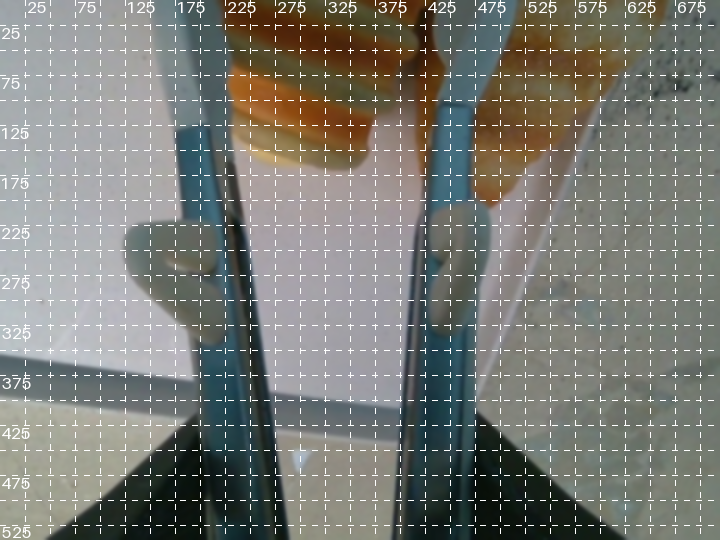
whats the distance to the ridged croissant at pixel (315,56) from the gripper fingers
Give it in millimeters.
I'd put it at 91 millimetres.
